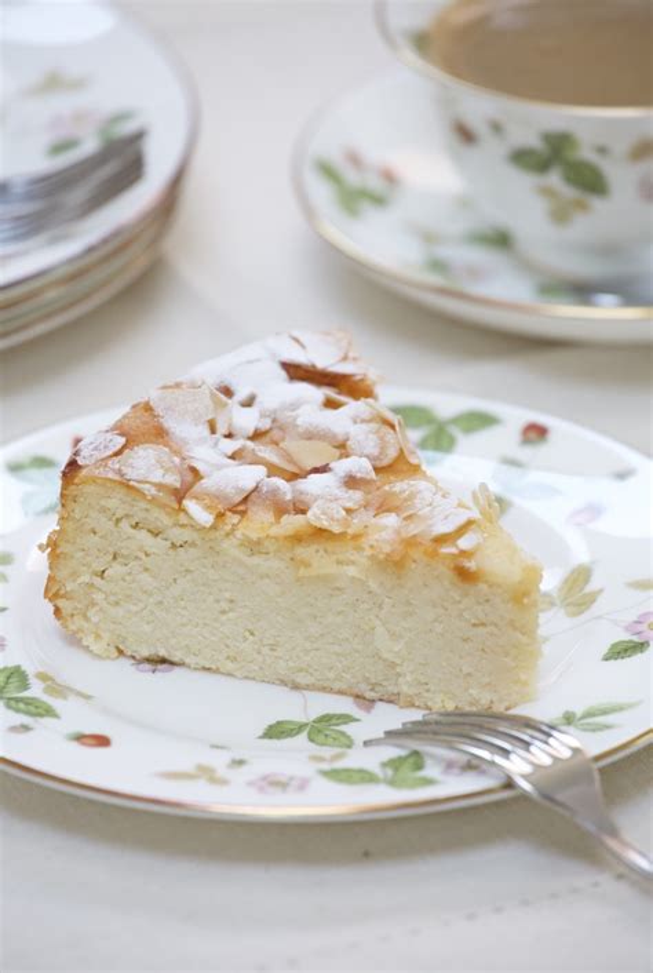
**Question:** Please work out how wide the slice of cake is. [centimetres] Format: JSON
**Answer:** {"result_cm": 7.0}

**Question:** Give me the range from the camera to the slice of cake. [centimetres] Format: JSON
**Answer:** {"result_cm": 44.8}

